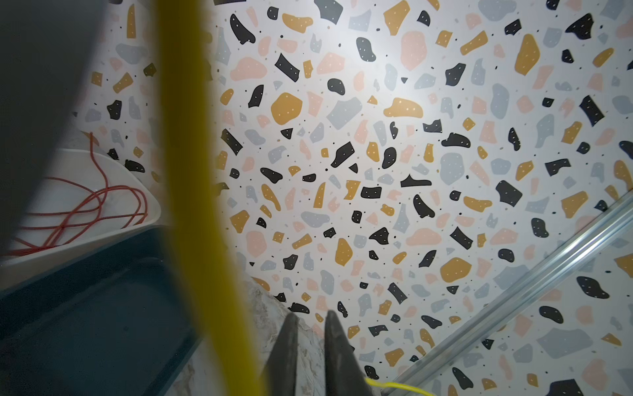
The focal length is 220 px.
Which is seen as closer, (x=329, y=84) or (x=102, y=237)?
(x=102, y=237)

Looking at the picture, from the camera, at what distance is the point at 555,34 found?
0.40m

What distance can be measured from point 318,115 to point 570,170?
517 millimetres

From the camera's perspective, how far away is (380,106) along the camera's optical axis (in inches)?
17.62

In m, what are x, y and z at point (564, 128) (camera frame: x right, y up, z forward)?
(0.492, 0.122, 0.433)

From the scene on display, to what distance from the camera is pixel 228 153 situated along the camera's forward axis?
1.606 ft

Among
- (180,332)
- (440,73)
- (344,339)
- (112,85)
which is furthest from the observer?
(112,85)

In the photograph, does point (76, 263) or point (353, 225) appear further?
point (353, 225)

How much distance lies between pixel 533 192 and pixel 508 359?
1.060 feet

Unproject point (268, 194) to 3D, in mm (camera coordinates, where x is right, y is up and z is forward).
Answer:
(-98, 3, 503)

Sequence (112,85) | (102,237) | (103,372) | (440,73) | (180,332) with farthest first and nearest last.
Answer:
(112,85) → (440,73) → (180,332) → (102,237) → (103,372)

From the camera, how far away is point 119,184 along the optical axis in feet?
1.30

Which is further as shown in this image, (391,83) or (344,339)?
(391,83)

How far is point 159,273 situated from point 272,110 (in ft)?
1.13

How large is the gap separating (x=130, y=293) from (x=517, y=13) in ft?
2.53

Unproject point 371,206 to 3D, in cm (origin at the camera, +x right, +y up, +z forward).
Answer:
(13.2, -2.2, 49.1)

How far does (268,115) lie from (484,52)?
1.398 ft

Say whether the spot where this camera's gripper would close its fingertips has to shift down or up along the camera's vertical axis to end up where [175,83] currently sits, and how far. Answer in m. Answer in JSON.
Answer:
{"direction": "up", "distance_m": 0.069}

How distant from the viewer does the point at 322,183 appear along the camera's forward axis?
489 mm

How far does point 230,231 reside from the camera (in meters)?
0.53

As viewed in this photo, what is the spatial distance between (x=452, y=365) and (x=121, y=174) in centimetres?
79.2

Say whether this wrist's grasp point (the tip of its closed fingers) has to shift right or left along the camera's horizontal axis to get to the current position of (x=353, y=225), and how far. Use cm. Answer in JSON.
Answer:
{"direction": "right", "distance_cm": 9.6}

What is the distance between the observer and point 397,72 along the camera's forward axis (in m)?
0.43

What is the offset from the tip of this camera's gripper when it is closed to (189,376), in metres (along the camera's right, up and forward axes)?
(-0.162, -0.175, 0.203)

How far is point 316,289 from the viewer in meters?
0.54

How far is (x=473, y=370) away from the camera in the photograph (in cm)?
48.2

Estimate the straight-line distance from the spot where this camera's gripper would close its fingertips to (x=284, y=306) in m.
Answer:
0.48
